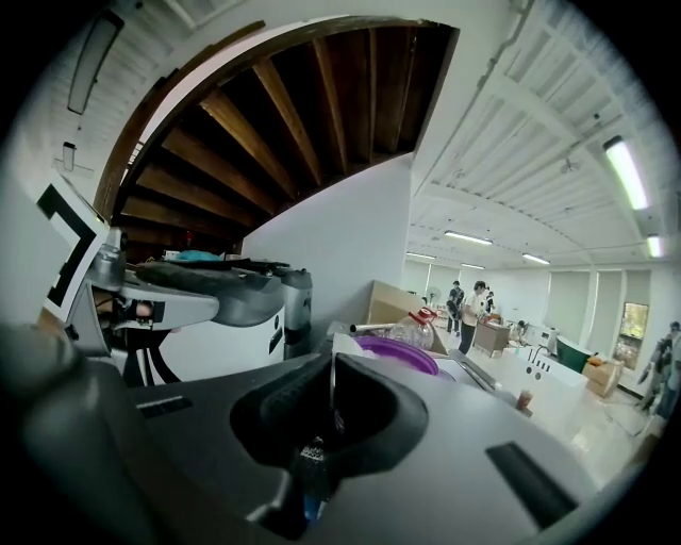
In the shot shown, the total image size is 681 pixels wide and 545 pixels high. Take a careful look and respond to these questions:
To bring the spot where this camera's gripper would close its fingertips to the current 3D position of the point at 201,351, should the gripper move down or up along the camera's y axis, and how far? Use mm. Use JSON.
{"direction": "down", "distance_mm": 127}

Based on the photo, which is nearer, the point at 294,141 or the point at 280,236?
the point at 294,141

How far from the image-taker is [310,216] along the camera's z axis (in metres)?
1.514

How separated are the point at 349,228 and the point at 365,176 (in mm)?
567

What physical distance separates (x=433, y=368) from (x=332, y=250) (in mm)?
1394

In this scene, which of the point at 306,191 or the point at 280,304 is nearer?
the point at 280,304

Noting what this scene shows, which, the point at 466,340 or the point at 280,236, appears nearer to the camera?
the point at 280,236

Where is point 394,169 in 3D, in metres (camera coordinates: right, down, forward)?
(0.586, -1.099, 1.427)

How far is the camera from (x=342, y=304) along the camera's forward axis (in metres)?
1.562

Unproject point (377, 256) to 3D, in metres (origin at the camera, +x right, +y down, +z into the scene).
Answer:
(0.385, -0.196, 1.515)

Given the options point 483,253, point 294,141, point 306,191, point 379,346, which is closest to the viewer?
point 379,346

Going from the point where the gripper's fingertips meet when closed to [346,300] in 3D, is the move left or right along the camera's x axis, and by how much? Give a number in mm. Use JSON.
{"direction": "right", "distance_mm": 95}

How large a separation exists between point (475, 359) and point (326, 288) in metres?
3.769

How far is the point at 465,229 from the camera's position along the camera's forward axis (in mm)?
2982

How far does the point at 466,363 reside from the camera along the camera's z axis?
995 mm

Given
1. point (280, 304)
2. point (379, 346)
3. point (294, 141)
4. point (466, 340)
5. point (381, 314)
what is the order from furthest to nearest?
point (466, 340) > point (381, 314) > point (294, 141) > point (280, 304) > point (379, 346)

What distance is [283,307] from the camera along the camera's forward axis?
659 mm

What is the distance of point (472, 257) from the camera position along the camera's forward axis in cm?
385.3

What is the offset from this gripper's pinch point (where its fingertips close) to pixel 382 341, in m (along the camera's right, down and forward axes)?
(0.098, 0.078, 0.199)

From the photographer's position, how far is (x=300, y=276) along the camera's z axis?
1120 mm

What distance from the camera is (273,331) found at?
523 mm

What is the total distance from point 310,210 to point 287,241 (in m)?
0.380

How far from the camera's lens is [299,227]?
1.532m

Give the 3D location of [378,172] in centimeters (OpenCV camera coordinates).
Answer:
(41.4, -104.5, 143.3)

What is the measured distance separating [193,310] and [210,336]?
0.878ft

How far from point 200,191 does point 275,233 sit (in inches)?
31.40

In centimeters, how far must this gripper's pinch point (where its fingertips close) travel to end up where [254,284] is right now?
41.2
